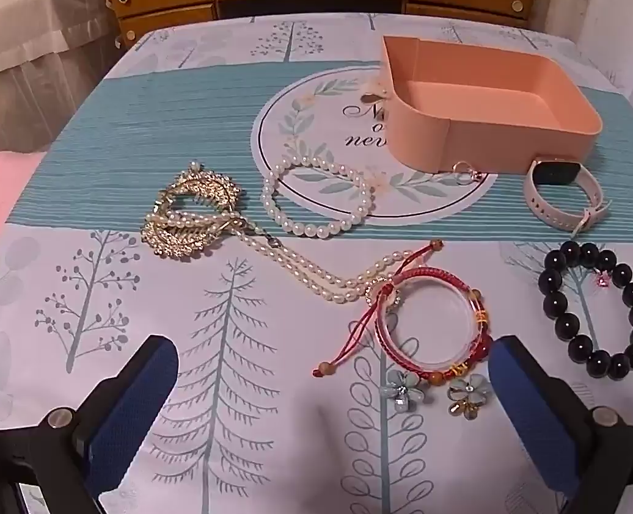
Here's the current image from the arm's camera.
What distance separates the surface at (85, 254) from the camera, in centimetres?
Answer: 23.4 centimetres.
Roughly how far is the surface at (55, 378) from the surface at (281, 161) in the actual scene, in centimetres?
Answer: 22.0 centimetres.
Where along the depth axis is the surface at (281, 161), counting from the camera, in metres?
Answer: 0.271 metres.
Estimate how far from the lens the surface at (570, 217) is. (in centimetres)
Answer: 20.7 centimetres.
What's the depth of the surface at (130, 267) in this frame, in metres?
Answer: 0.226 metres.
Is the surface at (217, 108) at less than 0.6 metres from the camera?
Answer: Yes.
